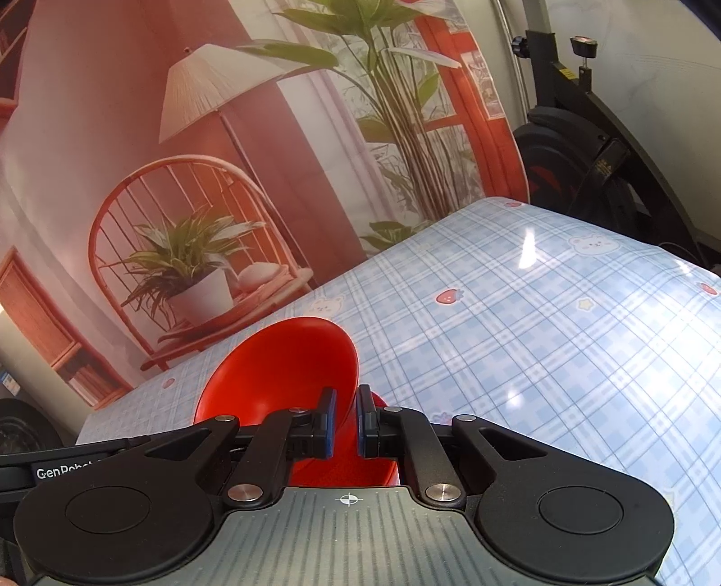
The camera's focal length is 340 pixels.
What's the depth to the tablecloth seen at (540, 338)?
25.3 centimeters
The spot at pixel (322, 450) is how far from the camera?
9.1 centimeters
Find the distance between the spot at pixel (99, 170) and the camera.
45.3 centimeters
